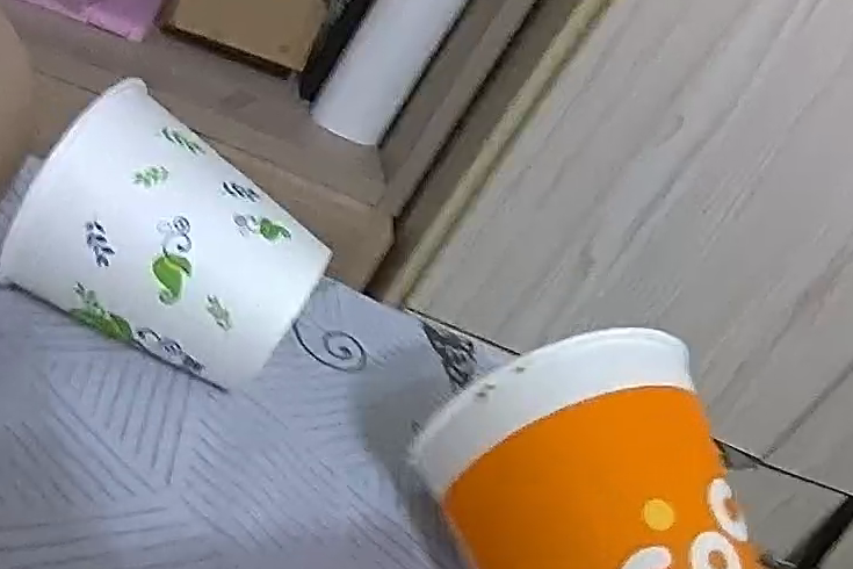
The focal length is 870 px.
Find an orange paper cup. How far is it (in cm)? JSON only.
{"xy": [579, 485], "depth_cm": 21.4}
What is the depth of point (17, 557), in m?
0.184
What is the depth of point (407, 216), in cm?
63.8
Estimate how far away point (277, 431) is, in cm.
26.3
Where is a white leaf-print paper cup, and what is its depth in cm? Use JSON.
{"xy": [141, 229], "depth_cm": 21.6}
